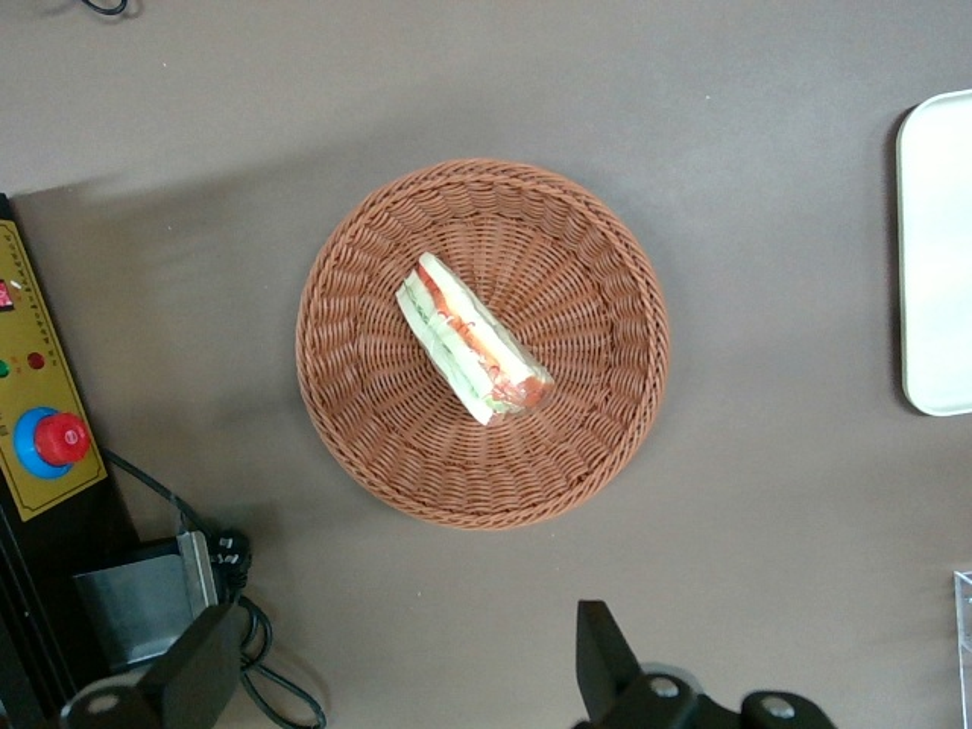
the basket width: 295 mm
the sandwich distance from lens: 442 mm
